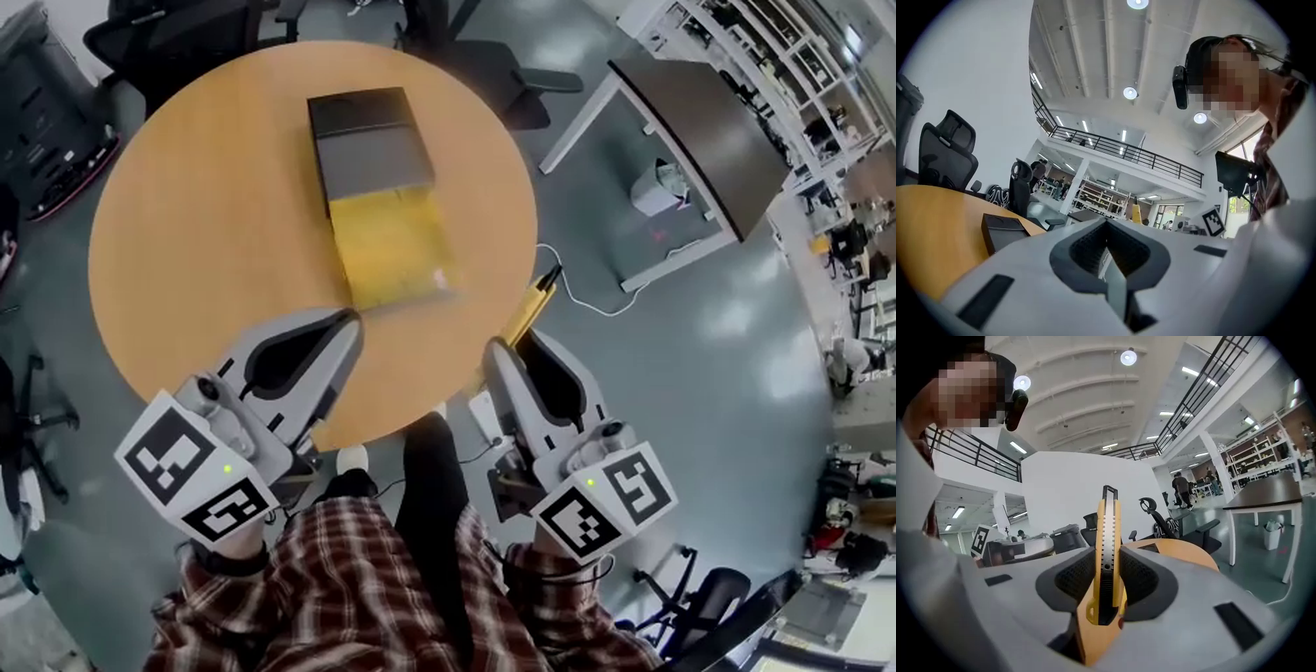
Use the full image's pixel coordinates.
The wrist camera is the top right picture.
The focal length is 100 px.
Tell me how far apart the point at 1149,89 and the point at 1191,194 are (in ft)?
16.395

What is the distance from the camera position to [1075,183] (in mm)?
3714

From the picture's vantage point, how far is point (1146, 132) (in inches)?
185.12

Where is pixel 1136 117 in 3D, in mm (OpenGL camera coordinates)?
(1560, 2667, -4715)

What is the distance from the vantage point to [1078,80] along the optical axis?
407.1cm

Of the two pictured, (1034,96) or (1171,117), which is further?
(1171,117)

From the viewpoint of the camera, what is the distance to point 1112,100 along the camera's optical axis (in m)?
4.778

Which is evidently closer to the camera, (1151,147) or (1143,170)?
(1143,170)

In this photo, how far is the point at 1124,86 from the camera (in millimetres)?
3973

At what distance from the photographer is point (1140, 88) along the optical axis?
375.1 cm

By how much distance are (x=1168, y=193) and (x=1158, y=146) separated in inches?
98.08

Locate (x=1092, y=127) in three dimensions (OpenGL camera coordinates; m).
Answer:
(-0.838, 2.593, -5.921)

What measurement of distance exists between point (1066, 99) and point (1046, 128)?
2.432m

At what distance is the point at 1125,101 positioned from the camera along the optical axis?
468.7 centimetres

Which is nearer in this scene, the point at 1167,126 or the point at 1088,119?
the point at 1167,126

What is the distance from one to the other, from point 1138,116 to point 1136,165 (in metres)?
2.863

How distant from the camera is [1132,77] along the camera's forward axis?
11.432 ft

